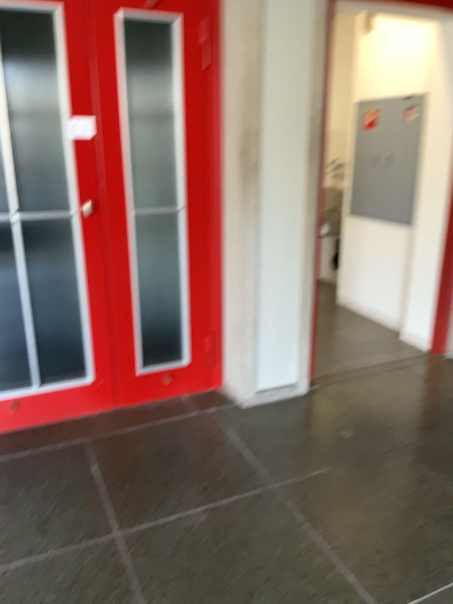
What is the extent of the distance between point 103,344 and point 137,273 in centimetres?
41

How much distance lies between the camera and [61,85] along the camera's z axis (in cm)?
223

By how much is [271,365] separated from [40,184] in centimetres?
152

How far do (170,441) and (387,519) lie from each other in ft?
3.41

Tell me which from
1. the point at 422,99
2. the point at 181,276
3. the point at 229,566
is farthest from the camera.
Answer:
the point at 422,99

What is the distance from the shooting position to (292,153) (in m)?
2.54

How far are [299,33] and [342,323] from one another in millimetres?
2297

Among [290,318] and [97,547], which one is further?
[290,318]

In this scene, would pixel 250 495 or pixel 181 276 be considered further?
pixel 181 276

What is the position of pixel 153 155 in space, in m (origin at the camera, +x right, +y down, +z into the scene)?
(-0.37, -0.73, 2.56)

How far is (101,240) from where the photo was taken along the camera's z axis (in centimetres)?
249

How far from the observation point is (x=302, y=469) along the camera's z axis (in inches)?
88.8

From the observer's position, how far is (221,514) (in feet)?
6.51

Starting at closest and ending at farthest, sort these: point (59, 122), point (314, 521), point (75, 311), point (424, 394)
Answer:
point (314, 521) → point (59, 122) → point (75, 311) → point (424, 394)

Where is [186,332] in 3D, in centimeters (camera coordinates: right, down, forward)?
(-23, 18, 282)

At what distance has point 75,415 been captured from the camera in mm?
2686

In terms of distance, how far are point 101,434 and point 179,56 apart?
1.87 meters

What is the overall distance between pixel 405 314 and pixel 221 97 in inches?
85.1

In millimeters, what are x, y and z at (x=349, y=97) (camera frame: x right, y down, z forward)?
(1113, -1861, 4633)

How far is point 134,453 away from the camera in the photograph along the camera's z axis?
93.1 inches

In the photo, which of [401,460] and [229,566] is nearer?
[229,566]

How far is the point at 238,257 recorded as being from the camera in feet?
8.58

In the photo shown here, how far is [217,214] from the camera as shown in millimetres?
2688
